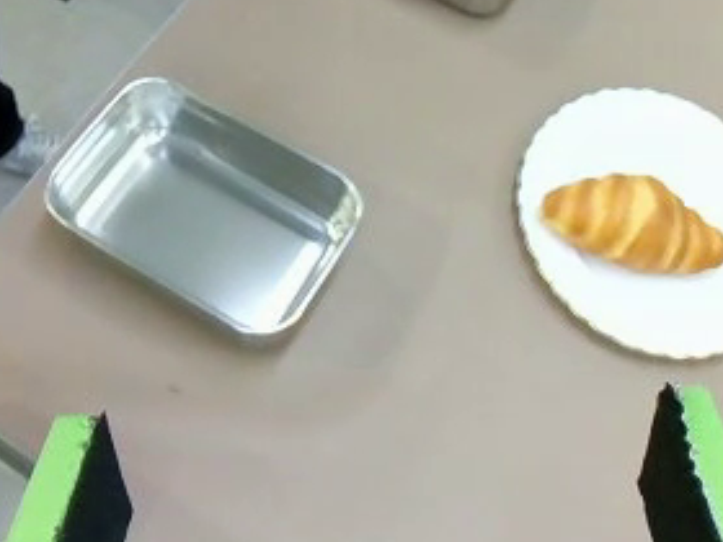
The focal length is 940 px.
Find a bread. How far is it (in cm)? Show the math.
Pixel: (633, 220)
Opposite edges: (630, 269), (639, 176)
Apparent size = √((639 − 630)² + (269 − 176)²) = 93 px
Actual size ≈ 6.6 cm
Distance from the camera = focal length × actual size / apparent size = 940 × 6.6 / 93 = 66.7 cm
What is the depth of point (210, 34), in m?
0.718
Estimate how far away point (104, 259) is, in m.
0.617
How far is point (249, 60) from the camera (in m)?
0.709
